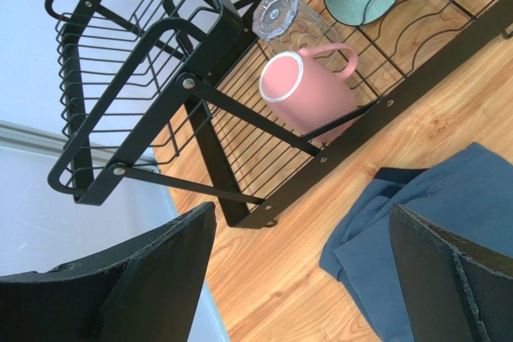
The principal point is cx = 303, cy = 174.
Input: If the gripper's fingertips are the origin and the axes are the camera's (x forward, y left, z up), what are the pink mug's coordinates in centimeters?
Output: (16.6, -0.2, 10.4)
